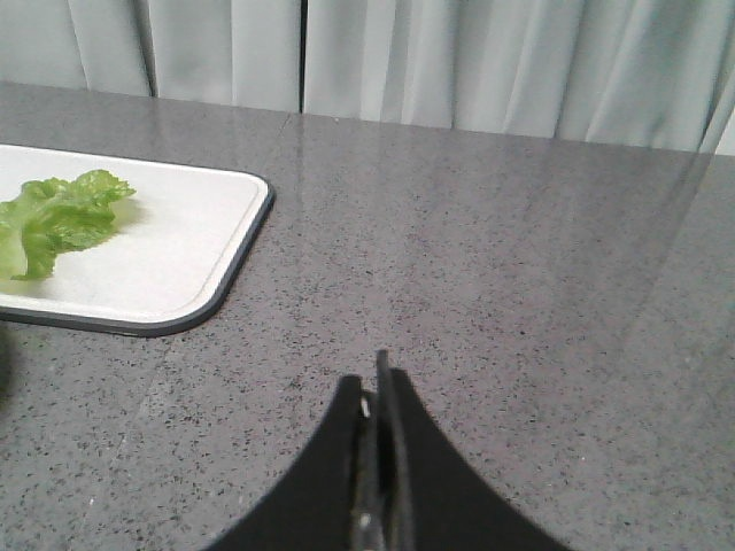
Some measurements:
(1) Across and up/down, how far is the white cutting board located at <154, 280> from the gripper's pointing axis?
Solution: left: 16 centimetres and down: 9 centimetres
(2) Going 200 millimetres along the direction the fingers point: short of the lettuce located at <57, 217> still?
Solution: yes
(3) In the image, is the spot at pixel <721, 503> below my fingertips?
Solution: yes
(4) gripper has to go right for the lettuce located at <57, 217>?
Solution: no
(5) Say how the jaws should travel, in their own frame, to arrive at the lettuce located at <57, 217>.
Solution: left: 24 centimetres, down: 5 centimetres and forward: 32 centimetres
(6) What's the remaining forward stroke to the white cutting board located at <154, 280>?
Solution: about 28 centimetres
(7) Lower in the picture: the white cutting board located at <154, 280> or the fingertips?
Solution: the fingertips
